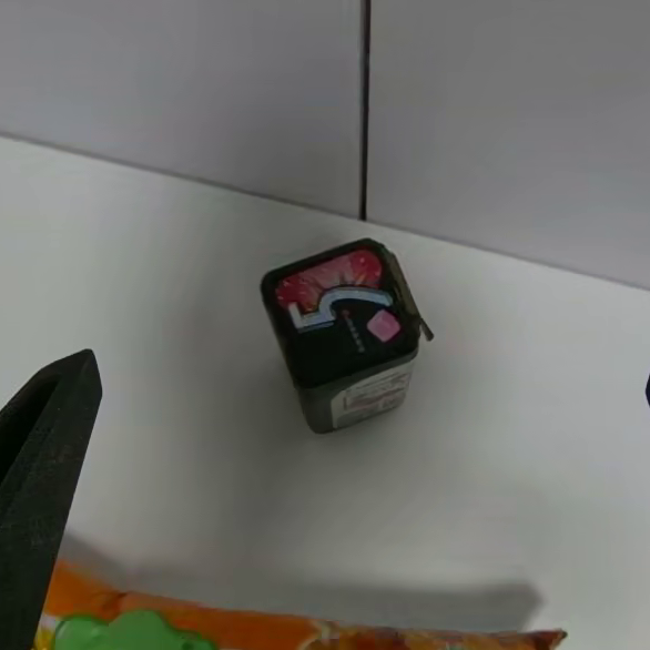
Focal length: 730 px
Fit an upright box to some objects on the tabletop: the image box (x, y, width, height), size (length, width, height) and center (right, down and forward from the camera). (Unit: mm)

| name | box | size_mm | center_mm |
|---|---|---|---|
| black object | [261, 238, 170, 195] | [46, 45, 86] | [7, 13, 276] |

